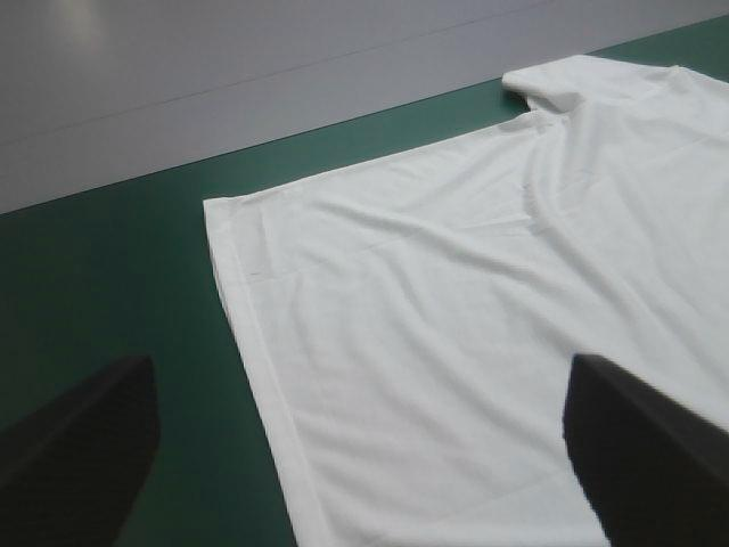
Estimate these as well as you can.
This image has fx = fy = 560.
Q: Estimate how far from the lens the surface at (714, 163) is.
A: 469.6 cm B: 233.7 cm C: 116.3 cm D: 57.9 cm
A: D
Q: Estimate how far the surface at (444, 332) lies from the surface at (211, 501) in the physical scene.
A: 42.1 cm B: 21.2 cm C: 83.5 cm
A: B
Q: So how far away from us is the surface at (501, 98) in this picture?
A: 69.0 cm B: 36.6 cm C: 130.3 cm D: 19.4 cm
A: A
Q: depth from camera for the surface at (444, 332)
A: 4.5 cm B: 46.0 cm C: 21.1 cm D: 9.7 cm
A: B
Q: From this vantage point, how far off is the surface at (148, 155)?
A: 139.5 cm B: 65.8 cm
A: B
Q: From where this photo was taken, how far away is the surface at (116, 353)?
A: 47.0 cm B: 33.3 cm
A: A
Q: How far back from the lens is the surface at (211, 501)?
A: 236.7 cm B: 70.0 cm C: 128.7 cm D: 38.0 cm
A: D
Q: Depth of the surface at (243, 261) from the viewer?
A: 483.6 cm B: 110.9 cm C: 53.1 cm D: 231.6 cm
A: C
